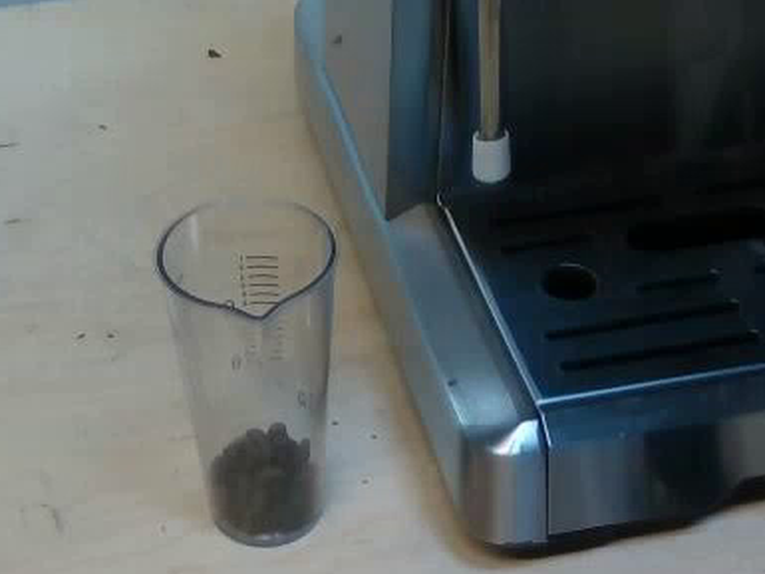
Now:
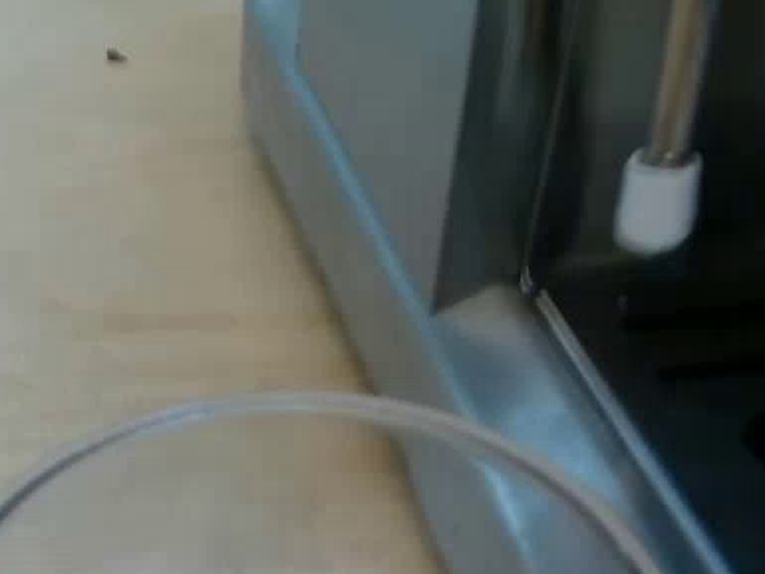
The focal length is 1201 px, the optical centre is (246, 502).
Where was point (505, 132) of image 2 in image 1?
[416, 119]
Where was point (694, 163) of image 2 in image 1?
[505, 137]
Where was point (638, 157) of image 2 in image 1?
[477, 135]
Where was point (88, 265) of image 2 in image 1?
[195, 199]
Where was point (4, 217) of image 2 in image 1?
[142, 170]
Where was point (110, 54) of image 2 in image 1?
[210, 53]
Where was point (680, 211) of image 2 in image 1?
[501, 163]
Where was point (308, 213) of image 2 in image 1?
[330, 162]
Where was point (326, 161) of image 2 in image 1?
[337, 130]
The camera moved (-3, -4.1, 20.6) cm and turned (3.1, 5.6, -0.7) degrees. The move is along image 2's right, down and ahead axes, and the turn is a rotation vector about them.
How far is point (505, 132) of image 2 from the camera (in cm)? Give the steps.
In image 1: (416, 119)
Lens distortion: small
With the camera's turn undone = (416, 119) rotated by (-3.1, -5.6, 0.7) degrees = (300, 194)
Shift in x = 300 − 505 = -205 px
Pixels from centre = 300 − 246 = 54 px
Depth = (focal length × move right − pixels from centre × move ahead) ÷ shift = (1201 × (-3) − 54 × 20.6) ÷ (-205) = (-3603 − 1112.4) ÷ (-205) = -4715.4 ÷ (-205) = 23.0 cm
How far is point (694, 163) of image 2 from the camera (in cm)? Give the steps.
In image 1: (505, 137)
Lens distortion: small
With the camera's turn undone = (505, 137) rotated by (-3.1, -5.6, 0.7) degrees = (385, 215)
Shift in x = 385 − 694 = -309 px
Pixels from centre = 385 − 246 = 139 px
Depth = (focal length × move right − pixels from centre × move ahead) ÷ shift = (1201 × (-3) − 139 × 20.6) ÷ (-309) = (-3603 − 2863.4) ÷ (-309) = -6466.4 ÷ (-309) = 20.9 cm
